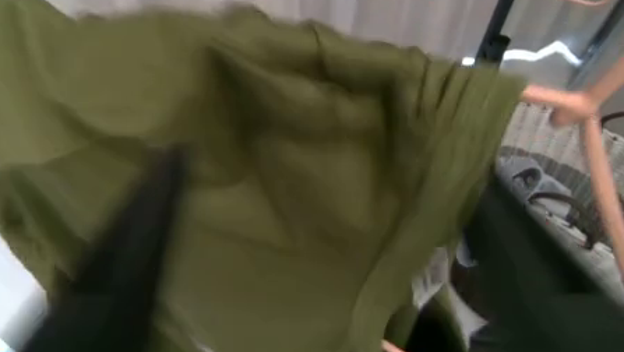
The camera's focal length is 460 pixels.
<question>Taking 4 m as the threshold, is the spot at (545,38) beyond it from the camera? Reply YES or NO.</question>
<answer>NO.</answer>
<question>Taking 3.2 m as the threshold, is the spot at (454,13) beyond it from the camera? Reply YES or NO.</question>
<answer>NO.</answer>
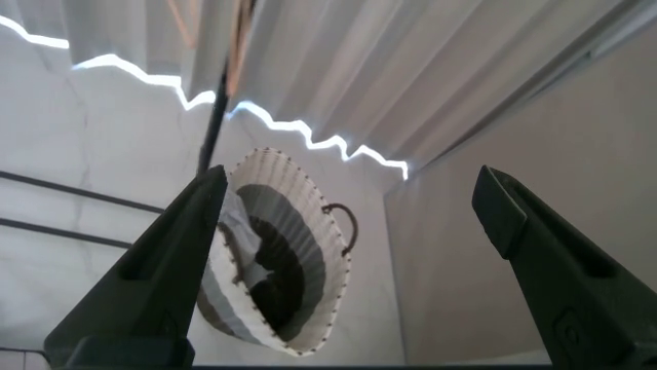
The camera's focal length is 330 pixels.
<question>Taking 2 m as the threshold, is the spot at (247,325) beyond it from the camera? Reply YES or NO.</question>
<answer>NO.</answer>
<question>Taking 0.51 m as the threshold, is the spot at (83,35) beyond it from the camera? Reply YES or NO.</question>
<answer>YES.</answer>
